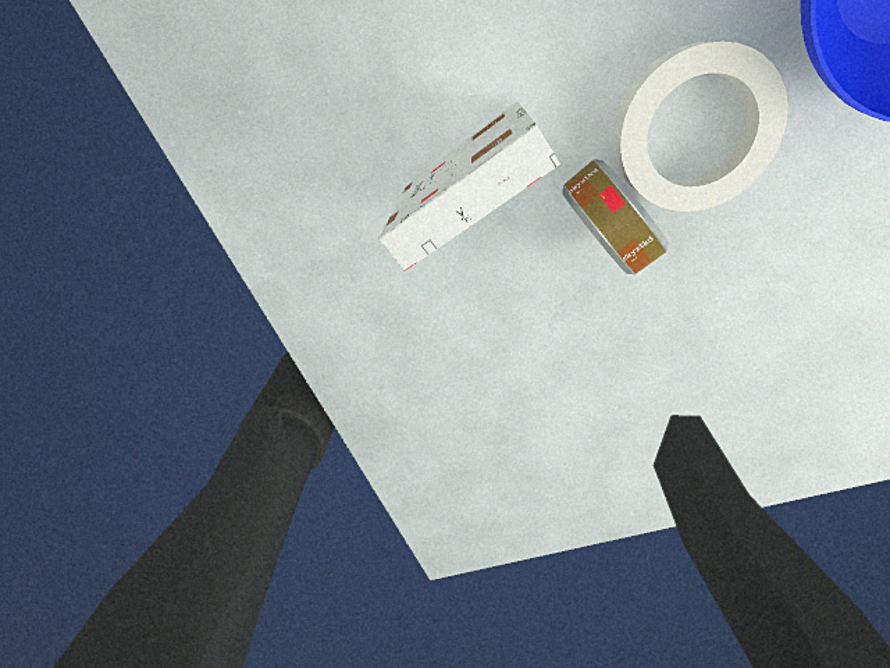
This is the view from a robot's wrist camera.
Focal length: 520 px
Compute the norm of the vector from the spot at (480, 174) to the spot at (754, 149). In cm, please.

22.9

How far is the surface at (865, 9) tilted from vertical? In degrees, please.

90

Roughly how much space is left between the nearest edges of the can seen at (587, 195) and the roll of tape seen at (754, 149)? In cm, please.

0.7

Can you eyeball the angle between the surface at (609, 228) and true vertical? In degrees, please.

74

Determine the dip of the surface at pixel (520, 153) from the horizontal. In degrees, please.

0

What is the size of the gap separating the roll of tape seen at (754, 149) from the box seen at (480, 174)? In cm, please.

5.9

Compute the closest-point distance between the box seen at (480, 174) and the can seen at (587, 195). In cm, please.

3.8

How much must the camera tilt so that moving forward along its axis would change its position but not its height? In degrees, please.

61

